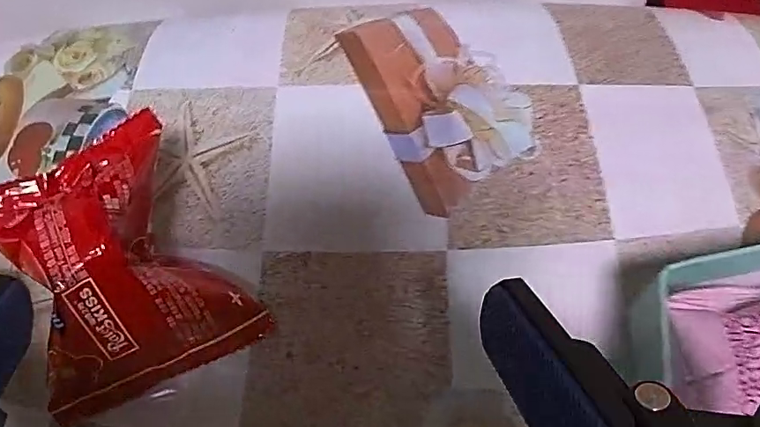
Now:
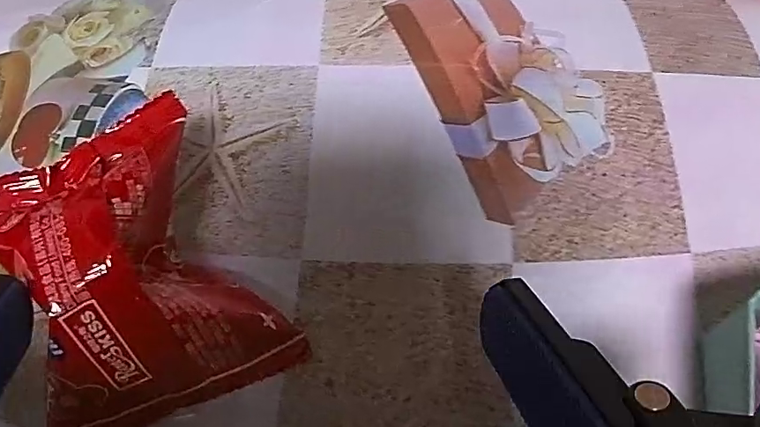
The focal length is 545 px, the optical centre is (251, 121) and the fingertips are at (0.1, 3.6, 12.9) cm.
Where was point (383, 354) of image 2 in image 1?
[336, 328]
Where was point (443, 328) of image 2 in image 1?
[386, 306]
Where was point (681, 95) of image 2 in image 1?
[605, 103]
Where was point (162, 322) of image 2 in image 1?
[147, 298]
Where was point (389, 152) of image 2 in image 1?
[338, 159]
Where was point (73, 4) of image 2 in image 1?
[61, 34]
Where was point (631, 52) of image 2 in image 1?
[560, 67]
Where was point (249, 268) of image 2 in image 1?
[218, 259]
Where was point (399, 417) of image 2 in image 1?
[351, 382]
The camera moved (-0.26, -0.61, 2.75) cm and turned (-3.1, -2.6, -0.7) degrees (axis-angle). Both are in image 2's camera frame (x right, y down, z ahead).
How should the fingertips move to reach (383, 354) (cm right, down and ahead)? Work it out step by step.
Match in image 1: (336, 328)
Lens distortion: too large to triangulate
Depth by eye: about 13.0 cm
Right of the camera: about 3.5 cm
Down from the camera: about 6.1 cm
From the fingertips = (right, down, depth) - fingertips = (3.5, 6.1, 13.0) - (0.1, 3.6, 12.9) = (3.4, 2.5, 0.1) cm
Between the fingers? no
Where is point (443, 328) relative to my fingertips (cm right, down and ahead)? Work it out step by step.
Match in image 1: (386, 306)
Lens distortion: too large to triangulate
Depth by eye: about 13.0 cm
Right of the camera: about 5.1 cm
Down from the camera: about 5.5 cm
From the fingertips = (right, down, depth) - fingertips = (5.1, 5.5, 13.0) - (0.1, 3.6, 12.9) = (5.0, 1.9, 0.1) cm
Between the fingers? maybe
